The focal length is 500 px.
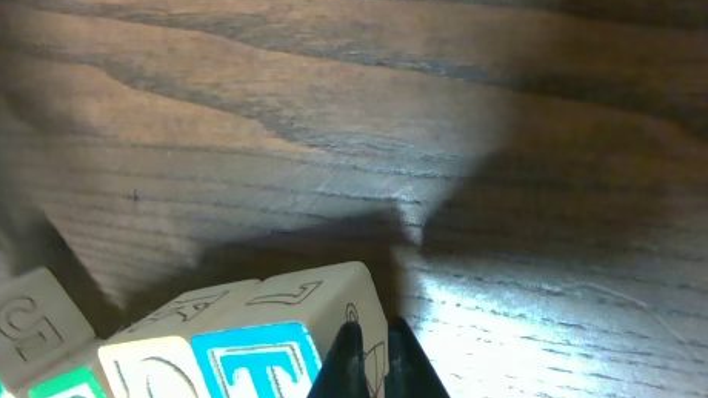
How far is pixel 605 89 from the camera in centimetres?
9.0

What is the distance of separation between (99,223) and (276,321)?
85 millimetres

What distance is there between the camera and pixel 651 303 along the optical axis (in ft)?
0.316

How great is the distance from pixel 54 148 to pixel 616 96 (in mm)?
152

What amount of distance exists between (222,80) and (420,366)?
3.25 inches

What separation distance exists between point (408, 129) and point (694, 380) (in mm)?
75

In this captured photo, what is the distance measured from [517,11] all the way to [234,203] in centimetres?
8.1

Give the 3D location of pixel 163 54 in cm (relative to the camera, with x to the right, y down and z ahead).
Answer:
(-4.8, -3.7, 12.6)

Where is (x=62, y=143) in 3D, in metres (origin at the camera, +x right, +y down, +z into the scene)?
(-0.087, -0.017, 0.149)

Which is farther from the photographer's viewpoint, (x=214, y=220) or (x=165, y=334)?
(x=214, y=220)

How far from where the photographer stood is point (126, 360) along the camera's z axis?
0.374ft

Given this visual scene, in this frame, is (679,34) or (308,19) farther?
(308,19)

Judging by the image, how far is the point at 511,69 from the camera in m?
0.095

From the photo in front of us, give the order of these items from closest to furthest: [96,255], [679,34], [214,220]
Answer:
[679,34] < [214,220] < [96,255]

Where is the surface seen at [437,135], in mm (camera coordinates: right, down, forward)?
(18, -13, 104)

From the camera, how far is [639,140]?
0.090m

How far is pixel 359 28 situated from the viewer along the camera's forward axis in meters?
0.105

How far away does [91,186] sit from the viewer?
14.9 centimetres

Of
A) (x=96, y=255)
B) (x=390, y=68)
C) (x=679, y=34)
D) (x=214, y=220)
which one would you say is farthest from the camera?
(x=96, y=255)

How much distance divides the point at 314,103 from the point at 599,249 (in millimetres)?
67

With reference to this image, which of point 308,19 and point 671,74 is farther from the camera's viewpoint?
point 308,19

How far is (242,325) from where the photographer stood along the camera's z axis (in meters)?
0.100

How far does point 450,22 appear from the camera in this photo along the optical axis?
97mm
